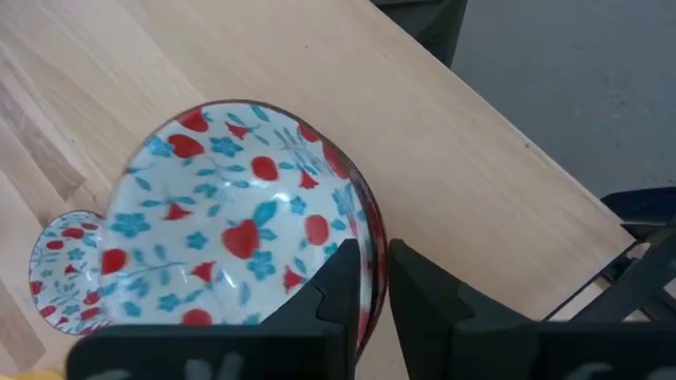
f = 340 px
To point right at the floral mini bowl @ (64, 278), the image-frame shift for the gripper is down.
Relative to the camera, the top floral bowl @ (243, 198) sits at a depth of 17.1 centimetres.
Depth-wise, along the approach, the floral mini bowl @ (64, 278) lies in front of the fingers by 20.9 centimetres.
